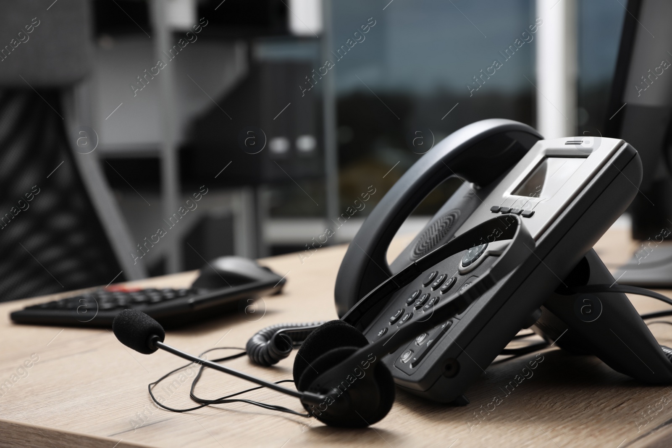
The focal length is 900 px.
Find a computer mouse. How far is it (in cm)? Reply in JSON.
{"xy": [233, 273], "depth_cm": 87.7}
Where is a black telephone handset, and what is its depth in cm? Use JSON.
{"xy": [413, 187], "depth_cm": 66.5}
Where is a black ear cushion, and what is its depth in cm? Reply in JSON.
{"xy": [379, 383], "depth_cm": 49.9}
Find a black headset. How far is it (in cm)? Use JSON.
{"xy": [341, 346], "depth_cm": 53.3}
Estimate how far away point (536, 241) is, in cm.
52.8
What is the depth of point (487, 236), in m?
0.56
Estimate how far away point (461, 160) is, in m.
0.65
